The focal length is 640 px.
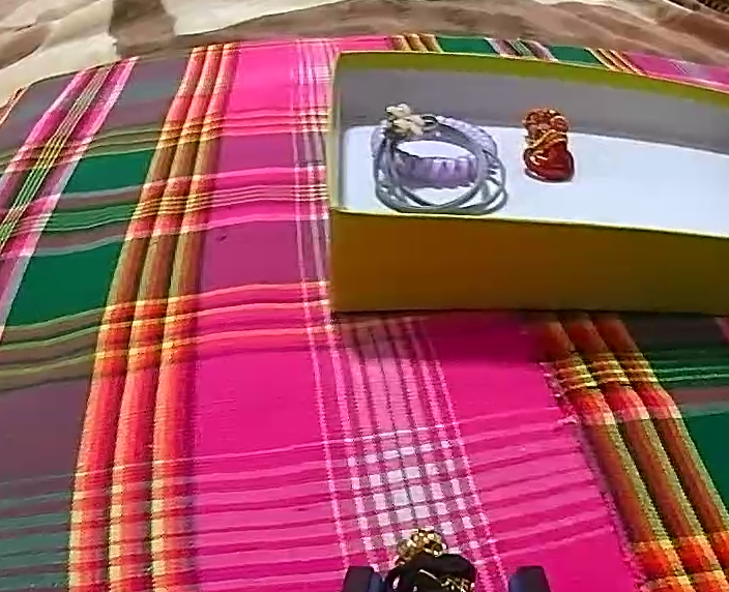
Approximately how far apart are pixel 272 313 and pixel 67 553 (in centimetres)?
9.1

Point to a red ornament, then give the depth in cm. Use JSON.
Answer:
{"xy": [548, 153], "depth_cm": 25.5}

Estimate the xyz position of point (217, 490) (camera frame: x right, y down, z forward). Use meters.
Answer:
(-0.035, 0.044, 0.140)

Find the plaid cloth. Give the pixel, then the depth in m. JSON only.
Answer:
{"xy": [211, 422], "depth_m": 0.156}

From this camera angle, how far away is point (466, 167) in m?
0.24

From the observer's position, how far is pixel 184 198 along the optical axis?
0.790 ft

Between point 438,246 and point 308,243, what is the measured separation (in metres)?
0.06

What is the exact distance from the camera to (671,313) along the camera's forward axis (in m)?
0.19

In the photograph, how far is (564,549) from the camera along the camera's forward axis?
0.13 metres

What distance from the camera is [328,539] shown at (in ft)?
0.43

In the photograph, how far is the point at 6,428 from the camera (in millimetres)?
153

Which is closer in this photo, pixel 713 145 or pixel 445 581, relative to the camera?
pixel 445 581

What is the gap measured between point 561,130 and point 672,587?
0.20m

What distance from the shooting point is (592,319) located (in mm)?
188

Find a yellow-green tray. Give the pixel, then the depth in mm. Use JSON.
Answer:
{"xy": [625, 288], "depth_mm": 183}

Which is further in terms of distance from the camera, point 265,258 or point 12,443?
point 265,258

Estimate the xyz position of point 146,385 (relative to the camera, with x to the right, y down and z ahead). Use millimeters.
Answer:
(-60, 22, 165)

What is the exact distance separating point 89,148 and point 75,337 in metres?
0.14

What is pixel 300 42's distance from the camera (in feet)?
1.29

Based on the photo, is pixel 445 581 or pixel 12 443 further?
pixel 12 443
